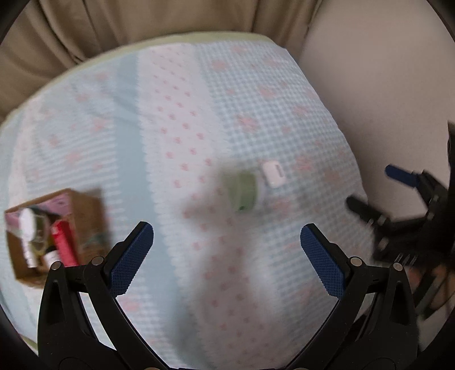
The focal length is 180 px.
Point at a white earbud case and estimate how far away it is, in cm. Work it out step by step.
Pixel: (273, 174)
Edges: (268, 161), (279, 186)
Size in pixels = √((279 − 268)² + (186 − 161)²) = 27 px
Actual size ≈ 4.8 cm
Depth = focal length × actual size / size in pixels = 180 × 4.8 / 27 = 32.0 cm
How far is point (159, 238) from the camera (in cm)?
24.0
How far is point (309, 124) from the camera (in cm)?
34.5
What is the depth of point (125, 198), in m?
0.25
